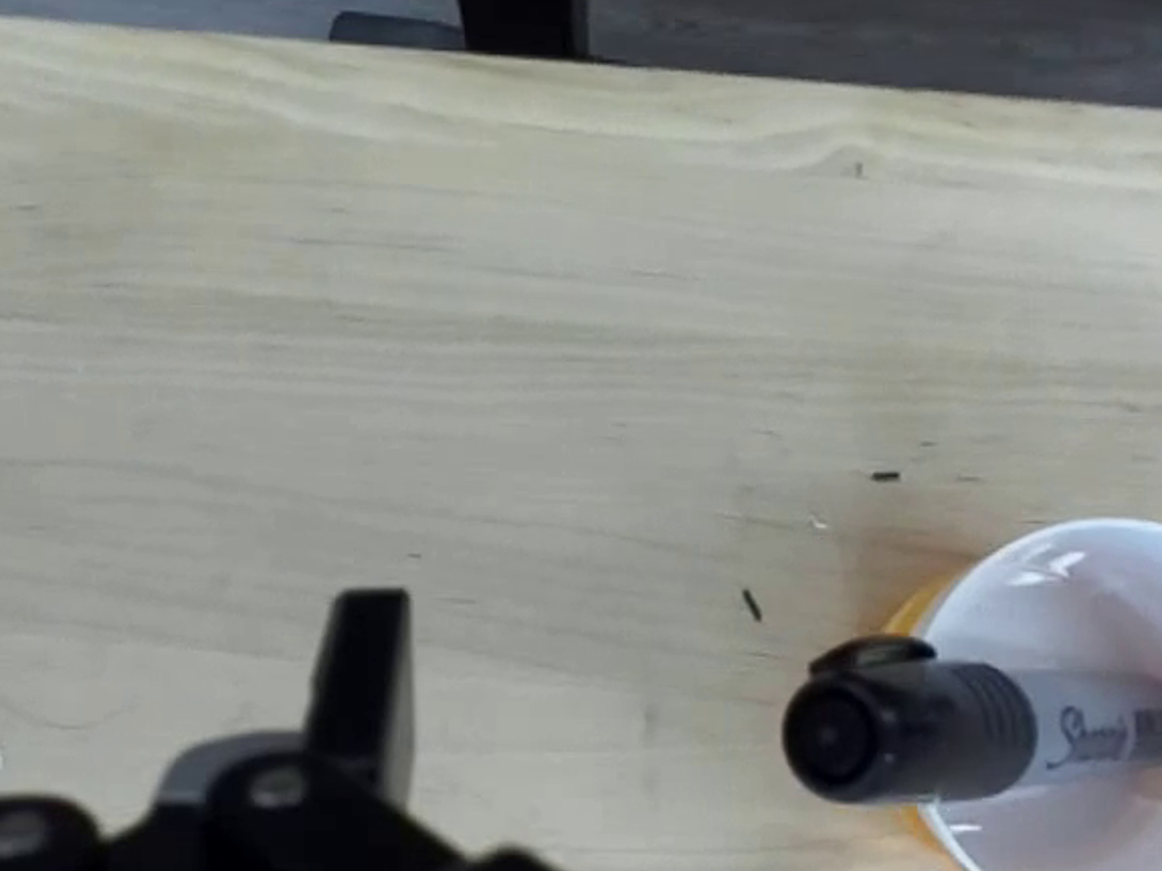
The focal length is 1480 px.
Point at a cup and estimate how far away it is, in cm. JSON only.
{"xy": [1118, 857], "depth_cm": 26.9}
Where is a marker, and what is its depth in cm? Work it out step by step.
Position in the image: (910, 730)
Edges: (984, 663), (984, 797)
Span in the image = 797 - 663 = 134 px
Real span ≈ 2.1 cm
Depth = focal length × real span / span in the image = 1480 × 2.1 / 134 = 23.2 cm
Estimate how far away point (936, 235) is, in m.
0.35
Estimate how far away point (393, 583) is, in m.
0.35
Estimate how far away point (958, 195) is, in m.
0.35
